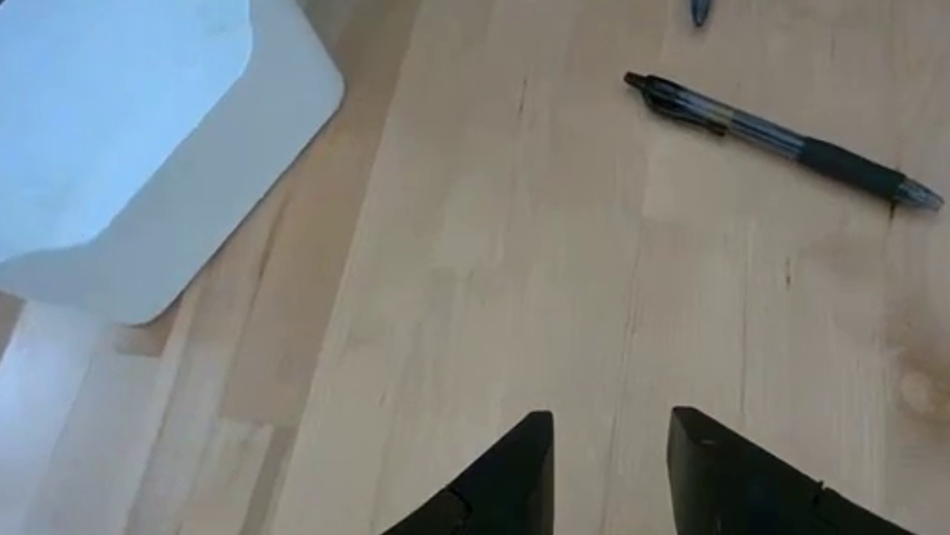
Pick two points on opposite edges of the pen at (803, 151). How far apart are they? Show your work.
Physical size ~ 14.2 cm
Endpoints: (626, 82), (941, 205)
Size in the image = sqrt((941 - 626)**2 + (205 - 82)**2) = 338 px
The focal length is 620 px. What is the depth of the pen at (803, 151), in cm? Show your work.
Distance = focal length * physical size / size in the image = 620 * 14.2 / 338 = 26.0 cm
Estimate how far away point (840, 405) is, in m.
0.22
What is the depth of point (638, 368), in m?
0.24
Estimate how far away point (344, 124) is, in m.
0.33
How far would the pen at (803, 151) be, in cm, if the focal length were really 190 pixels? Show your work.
Distance = focal length * physical size / size in the image = 190 * 14.2 / 338 = 8.0 cm
